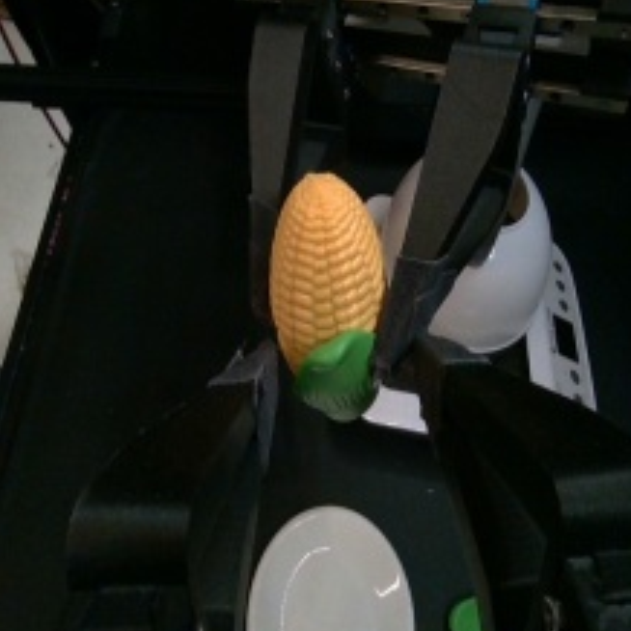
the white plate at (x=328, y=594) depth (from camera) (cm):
27.3
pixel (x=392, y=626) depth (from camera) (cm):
26.8
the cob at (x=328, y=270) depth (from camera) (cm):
12.8
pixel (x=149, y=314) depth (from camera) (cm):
35.7
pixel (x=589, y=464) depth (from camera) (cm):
7.5
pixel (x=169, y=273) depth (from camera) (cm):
37.5
